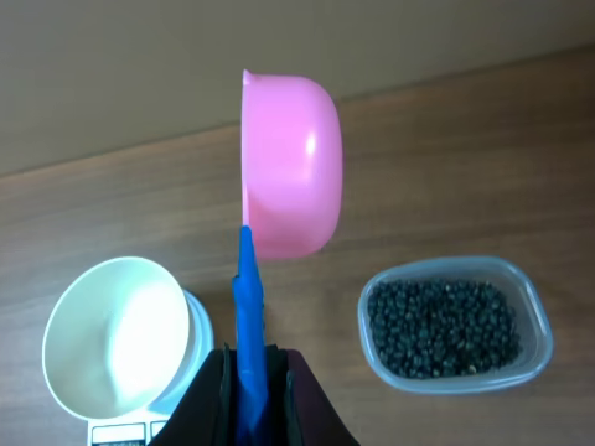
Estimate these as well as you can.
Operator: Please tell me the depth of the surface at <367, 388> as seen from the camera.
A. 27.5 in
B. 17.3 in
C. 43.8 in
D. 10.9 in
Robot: B. 17.3 in
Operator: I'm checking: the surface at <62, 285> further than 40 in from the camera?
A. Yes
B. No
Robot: B. No
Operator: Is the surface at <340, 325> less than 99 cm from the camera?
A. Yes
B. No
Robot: A. Yes
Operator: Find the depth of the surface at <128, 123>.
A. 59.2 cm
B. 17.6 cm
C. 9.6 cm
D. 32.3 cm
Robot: A. 59.2 cm
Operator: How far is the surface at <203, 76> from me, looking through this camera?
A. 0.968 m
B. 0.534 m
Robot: B. 0.534 m
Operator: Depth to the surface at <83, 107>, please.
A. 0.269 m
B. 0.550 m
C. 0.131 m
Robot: B. 0.550 m
